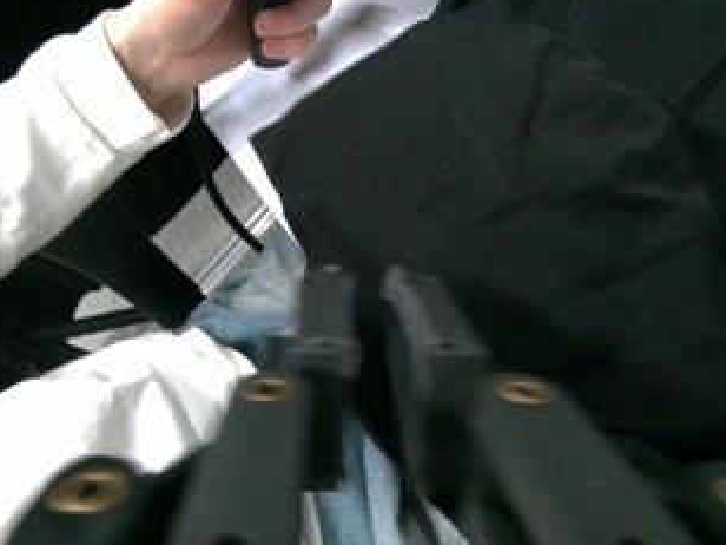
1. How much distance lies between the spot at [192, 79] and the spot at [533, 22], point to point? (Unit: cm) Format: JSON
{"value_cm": 19.3}
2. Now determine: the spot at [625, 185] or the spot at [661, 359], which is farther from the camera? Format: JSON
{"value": "spot at [625, 185]"}
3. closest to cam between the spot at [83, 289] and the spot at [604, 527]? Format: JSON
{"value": "spot at [604, 527]"}
